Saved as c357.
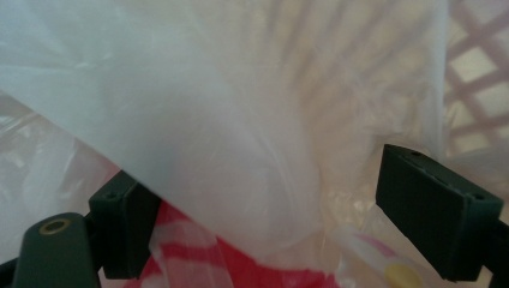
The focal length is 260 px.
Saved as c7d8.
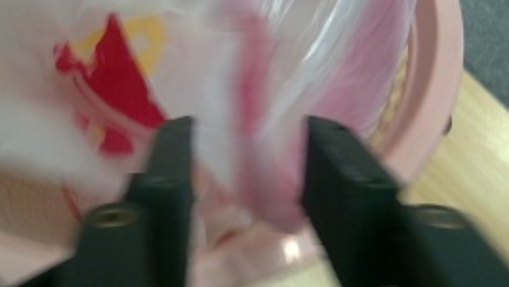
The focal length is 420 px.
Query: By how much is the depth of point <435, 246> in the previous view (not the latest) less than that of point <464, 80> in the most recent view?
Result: 42.8 cm
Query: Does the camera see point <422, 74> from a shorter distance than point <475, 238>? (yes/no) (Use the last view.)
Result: No
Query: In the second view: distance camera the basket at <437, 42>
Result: Approx. 17.8 cm
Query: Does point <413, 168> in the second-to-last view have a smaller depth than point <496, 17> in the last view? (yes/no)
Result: Yes
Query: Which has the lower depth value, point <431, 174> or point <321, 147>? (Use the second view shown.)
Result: Point <321, 147>
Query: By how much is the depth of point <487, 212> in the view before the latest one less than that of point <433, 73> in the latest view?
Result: 10.7 cm
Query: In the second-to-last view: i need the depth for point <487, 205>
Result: Approx. 6.5 cm
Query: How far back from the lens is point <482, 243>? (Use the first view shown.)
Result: Approx. 6.8 cm
